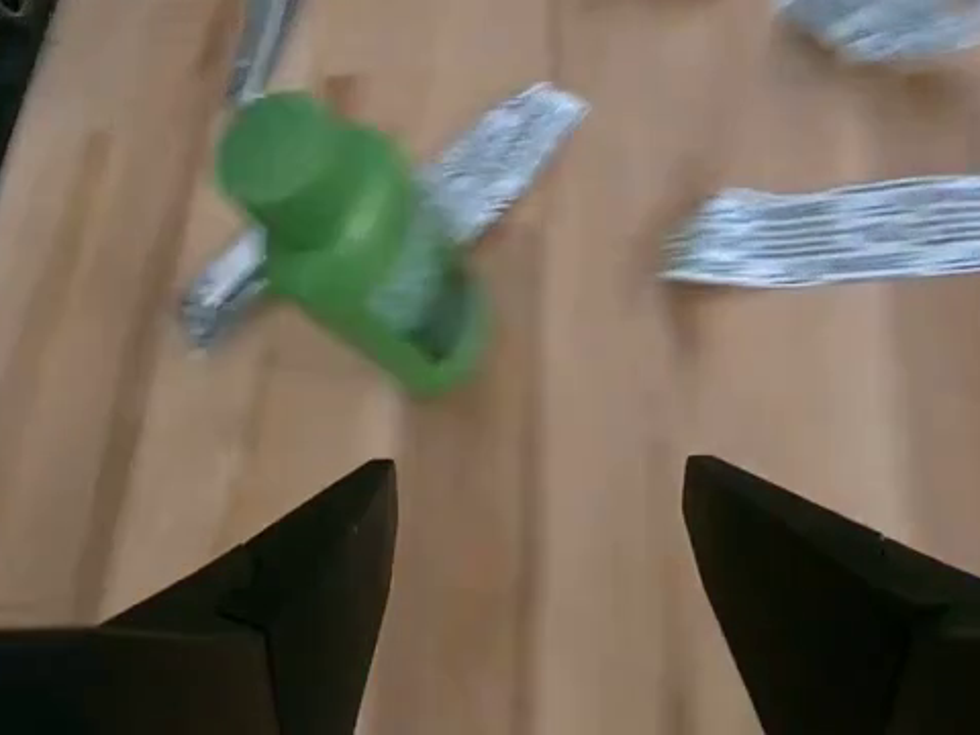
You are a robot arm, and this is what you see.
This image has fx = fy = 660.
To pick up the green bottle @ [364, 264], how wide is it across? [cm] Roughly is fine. 4
